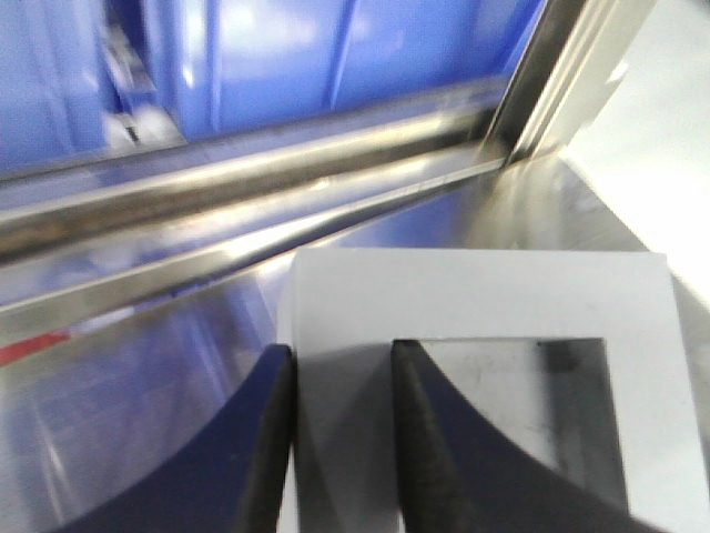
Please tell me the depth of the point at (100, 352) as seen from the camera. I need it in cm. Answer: Around 35.1 centimetres.
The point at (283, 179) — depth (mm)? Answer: Around 423 millimetres.
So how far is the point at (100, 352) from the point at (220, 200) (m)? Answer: Estimated: 0.131 metres.
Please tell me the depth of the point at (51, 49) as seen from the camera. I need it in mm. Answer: Close to 315 millimetres.
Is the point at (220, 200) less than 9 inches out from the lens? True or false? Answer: False
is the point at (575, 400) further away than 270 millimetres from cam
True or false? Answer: False
